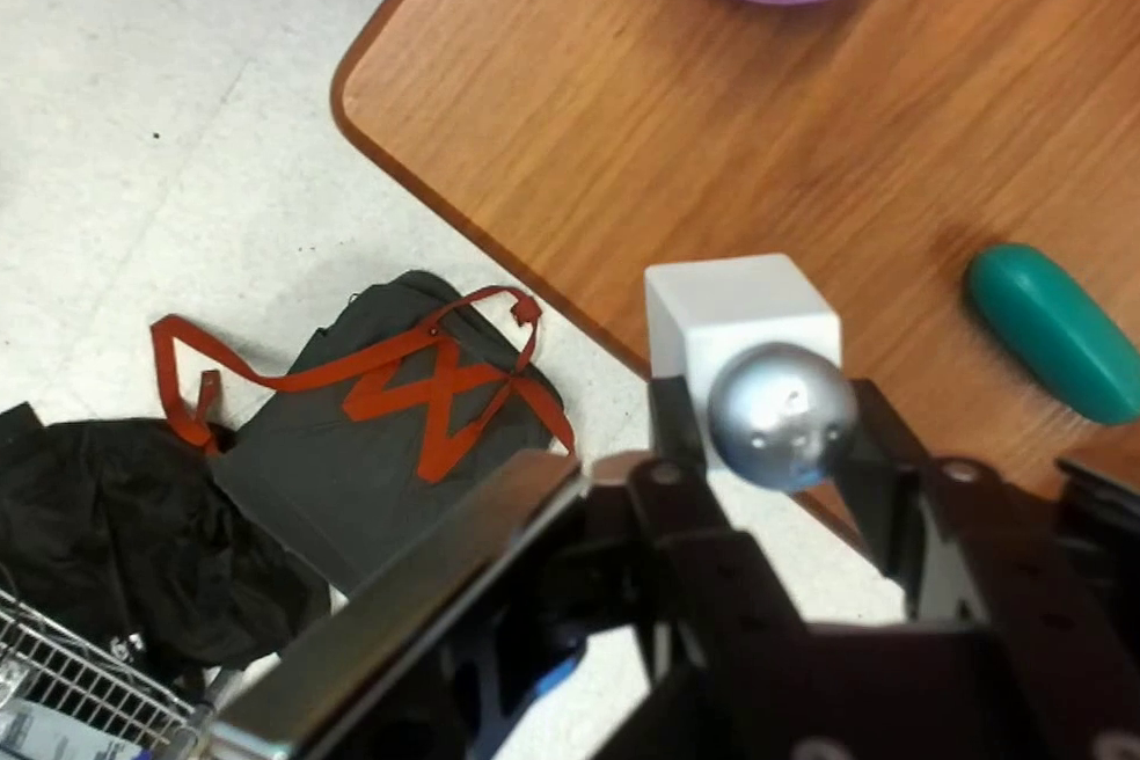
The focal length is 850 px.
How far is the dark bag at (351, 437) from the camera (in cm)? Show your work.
Actual size ≈ 39.8 cm
Edge pixels: (211, 463), (558, 399)
Apparent size = √((558 − 211)² + (463 − 399)²) = 353 px
Depth = focal length × actual size / apparent size = 850 × 39.8 / 353 = 95.8 cm
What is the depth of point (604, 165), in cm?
25.2
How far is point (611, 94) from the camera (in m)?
0.25
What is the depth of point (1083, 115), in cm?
24.8
